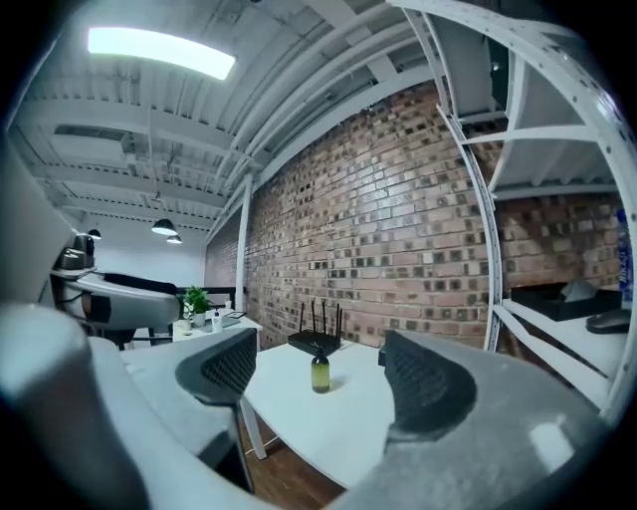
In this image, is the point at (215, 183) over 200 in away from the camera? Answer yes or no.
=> no
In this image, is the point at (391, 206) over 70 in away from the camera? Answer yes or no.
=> no
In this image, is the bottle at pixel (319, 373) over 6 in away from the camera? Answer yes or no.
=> yes
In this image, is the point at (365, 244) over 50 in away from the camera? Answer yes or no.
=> no
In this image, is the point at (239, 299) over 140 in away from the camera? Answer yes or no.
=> no
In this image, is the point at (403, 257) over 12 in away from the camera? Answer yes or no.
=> yes
